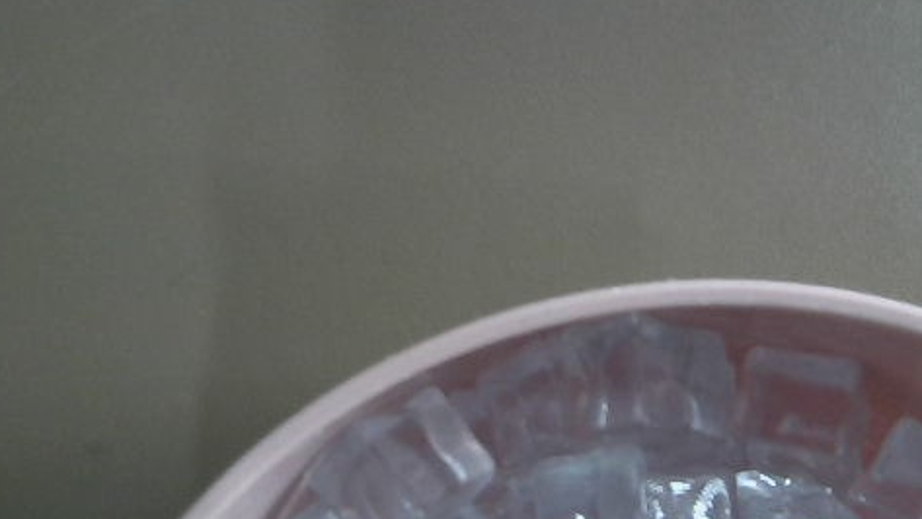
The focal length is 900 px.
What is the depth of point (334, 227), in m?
0.23
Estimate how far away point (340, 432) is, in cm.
16.2
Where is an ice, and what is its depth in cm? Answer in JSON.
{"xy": [804, 412], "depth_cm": 17.6}
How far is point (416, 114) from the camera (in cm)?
22.4
